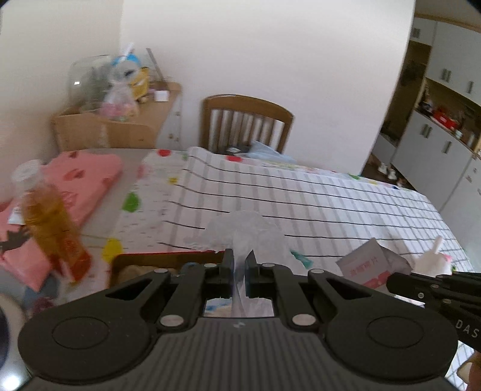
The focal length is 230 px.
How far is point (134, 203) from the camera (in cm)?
41.1
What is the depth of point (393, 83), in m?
1.038
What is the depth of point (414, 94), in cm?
201.5
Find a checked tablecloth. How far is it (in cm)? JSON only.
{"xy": [331, 195], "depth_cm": 54.2}
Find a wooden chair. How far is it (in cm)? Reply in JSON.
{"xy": [246, 123], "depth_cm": 113.3}
